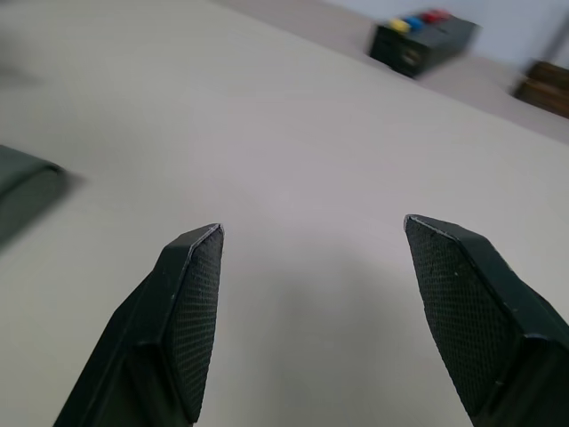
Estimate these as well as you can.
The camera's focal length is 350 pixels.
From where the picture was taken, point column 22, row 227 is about 0.195 m away.
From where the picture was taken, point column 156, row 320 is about 0.060 m away.
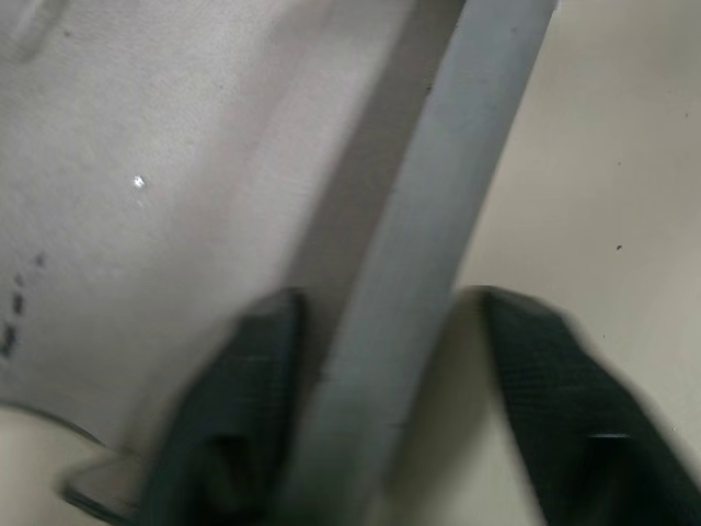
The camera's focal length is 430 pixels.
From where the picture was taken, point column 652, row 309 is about 0.100 m away.
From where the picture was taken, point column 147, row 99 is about 0.125 m away.
